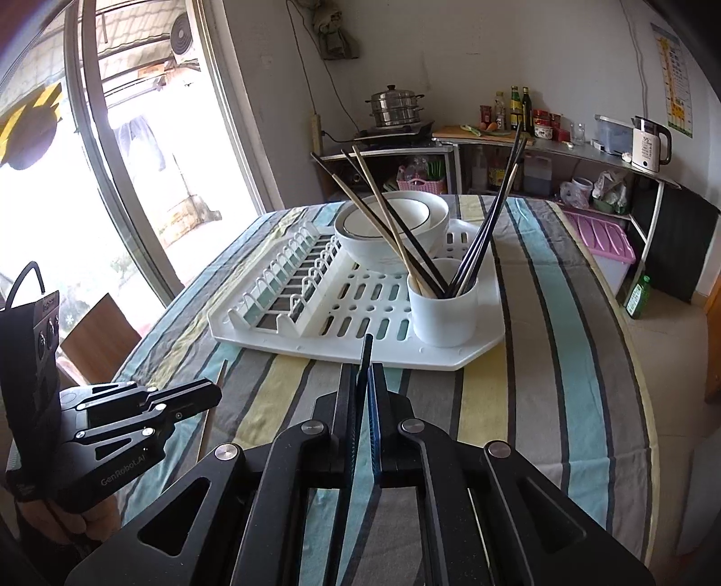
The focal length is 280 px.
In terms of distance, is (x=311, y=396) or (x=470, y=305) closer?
(x=470, y=305)

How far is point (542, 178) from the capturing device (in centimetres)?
108.7

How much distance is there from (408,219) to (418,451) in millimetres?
349

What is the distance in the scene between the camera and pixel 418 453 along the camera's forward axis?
7.0 cm

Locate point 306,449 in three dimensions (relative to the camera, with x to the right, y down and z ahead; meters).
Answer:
(-0.015, 0.042, 0.071)

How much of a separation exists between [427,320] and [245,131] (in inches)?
49.42

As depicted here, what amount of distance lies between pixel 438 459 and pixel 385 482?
0.64 inches

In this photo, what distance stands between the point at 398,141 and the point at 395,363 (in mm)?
1175

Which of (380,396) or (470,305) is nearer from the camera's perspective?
(380,396)

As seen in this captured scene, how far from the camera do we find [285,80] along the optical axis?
99.6 centimetres

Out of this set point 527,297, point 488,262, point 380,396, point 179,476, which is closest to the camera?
point 380,396

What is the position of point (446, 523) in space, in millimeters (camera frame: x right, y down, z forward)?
(19, 46, 42)

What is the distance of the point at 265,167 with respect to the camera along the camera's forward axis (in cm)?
113.8

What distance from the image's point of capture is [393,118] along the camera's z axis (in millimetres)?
1127

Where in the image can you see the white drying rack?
(356, 354)

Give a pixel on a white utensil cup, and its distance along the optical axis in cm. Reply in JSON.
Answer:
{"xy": [443, 310], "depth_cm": 23.0}

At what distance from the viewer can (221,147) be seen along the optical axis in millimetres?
1095

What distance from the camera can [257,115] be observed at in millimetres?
970

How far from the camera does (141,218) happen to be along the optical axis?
75.5 centimetres
